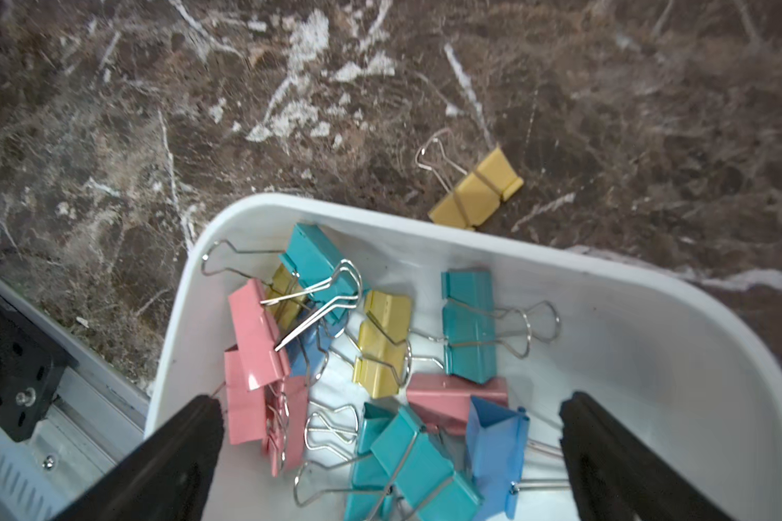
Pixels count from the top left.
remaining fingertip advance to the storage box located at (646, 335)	62 mm
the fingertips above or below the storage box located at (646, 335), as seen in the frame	Below
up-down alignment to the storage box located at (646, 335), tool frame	Down by 33 mm
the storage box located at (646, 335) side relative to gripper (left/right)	Right
